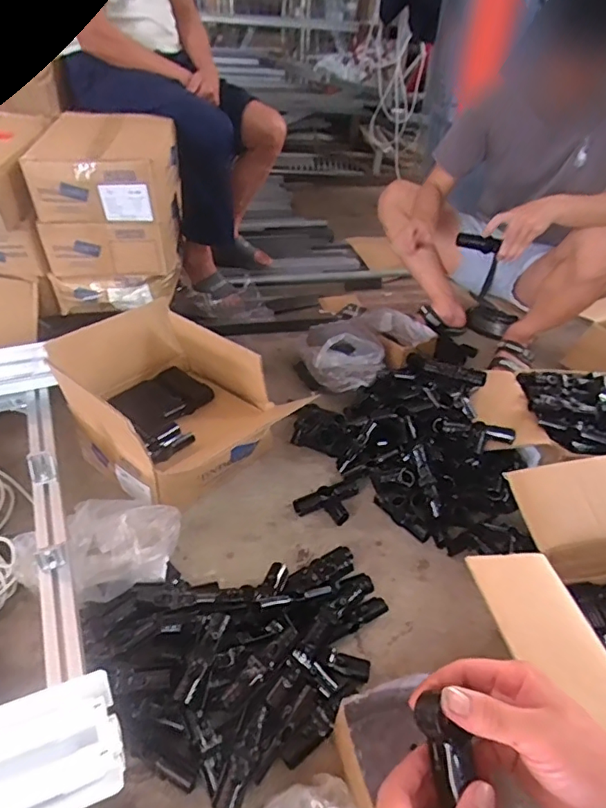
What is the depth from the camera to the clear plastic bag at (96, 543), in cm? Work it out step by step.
Opposite edges: (13, 541), (178, 541)
Actual size across the line of sight ≈ 26.9 cm
Size in the image = 178 − 13 = 165 px
Focal length ≈ 540 px
Distance = focal length × actual size ÷ size in the image = 540 × 26.9 ÷ 165 = 88.0 cm
